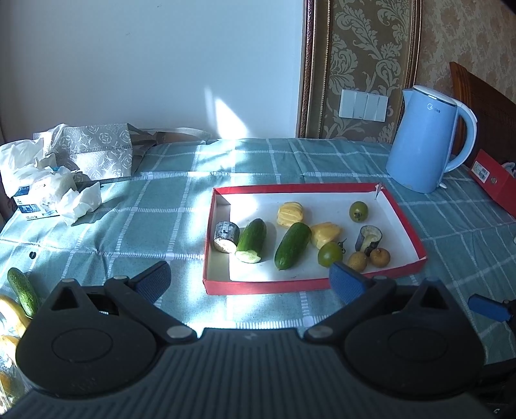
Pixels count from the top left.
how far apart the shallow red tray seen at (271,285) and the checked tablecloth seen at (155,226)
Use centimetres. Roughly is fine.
22 centimetres
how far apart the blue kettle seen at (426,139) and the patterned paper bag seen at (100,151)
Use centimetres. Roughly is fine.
72 centimetres
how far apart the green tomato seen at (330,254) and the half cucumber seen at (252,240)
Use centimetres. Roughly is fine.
10 centimetres
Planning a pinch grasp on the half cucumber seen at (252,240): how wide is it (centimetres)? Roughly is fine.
3 centimetres
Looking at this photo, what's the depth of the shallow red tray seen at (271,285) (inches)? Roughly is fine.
10 inches
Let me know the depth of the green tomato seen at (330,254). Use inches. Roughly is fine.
12 inches
